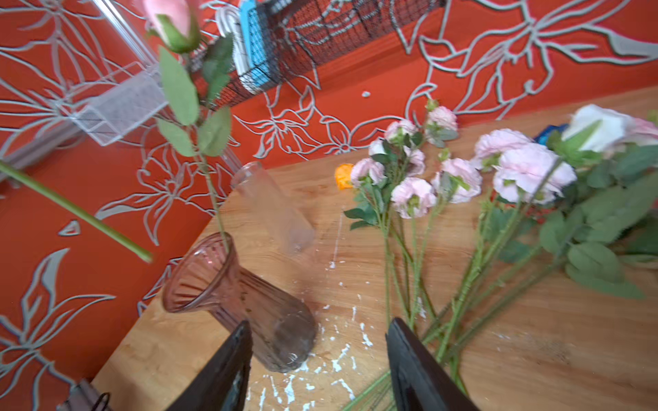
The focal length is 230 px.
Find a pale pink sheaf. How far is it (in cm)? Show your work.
Pixel: (412, 196)
Edge pixels: (400, 182), (426, 213)
Apparent span = sqrt((426 - 400)**2 + (213 - 182)**2) = 40 px
True span ~ 7.3 cm
Distance = focal length * true span / apparent span = 230 * 7.3 / 40 = 42.0 cm
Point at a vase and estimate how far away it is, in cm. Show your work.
Pixel: (277, 315)
Edge pixels: (183, 259), (299, 366)
Apparent span = sqrt((299 - 183)**2 + (366 - 259)**2) = 158 px
True span ~ 22.6 cm
Distance = focal length * true span / apparent span = 230 * 22.6 / 158 = 32.9 cm
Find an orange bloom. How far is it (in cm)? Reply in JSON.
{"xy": [343, 170], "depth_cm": 56.5}
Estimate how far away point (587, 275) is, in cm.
23.8
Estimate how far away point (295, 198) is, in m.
0.676
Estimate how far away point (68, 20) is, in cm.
60.7
